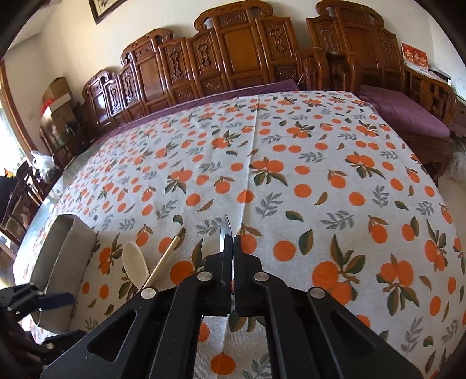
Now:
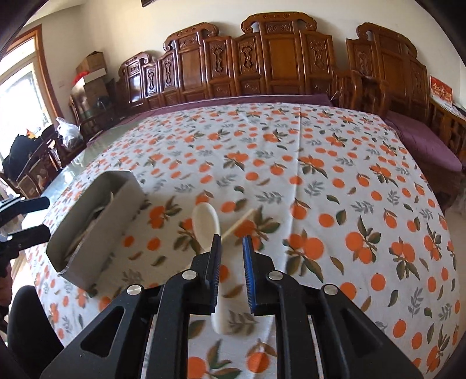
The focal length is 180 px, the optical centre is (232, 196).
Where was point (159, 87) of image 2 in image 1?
[123, 102]
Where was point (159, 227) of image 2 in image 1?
[107, 272]
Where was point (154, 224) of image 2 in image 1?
[103, 269]
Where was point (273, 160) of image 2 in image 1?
[219, 173]
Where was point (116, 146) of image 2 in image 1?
[79, 177]
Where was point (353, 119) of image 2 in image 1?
[320, 101]
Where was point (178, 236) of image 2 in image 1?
[121, 282]
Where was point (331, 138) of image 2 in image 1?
[293, 129]
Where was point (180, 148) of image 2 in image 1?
[128, 173]
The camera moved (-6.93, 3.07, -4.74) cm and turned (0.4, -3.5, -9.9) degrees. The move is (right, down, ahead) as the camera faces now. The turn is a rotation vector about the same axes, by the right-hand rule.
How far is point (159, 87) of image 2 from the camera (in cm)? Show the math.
Match in image 1: (123, 102)
Lens distortion: too large to triangulate
Depth ≈ 132.0 cm
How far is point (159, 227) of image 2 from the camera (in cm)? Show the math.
Match in image 1: (107, 272)
Lens distortion: too large to triangulate
Depth ≈ 24.2 cm
